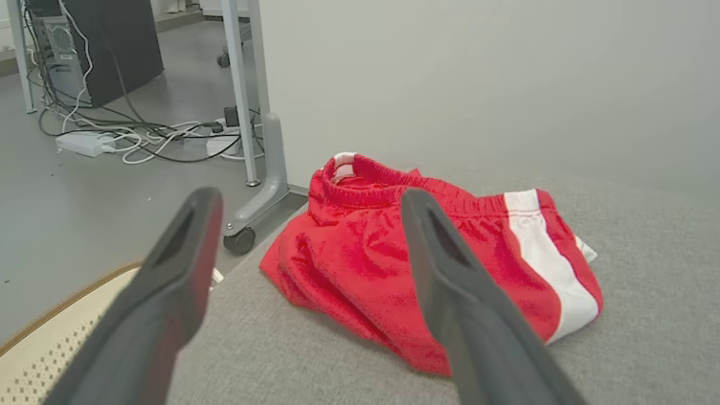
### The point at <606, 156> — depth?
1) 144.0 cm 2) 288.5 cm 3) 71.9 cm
3) 71.9 cm

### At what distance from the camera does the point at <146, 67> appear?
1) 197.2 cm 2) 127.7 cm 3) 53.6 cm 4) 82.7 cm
1) 197.2 cm

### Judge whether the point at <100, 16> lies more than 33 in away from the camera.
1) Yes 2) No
1) Yes

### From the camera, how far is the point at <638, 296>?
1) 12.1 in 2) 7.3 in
1) 12.1 in

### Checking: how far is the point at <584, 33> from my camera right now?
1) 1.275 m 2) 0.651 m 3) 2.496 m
2) 0.651 m

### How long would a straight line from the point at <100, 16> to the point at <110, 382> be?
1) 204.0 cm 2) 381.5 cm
1) 204.0 cm

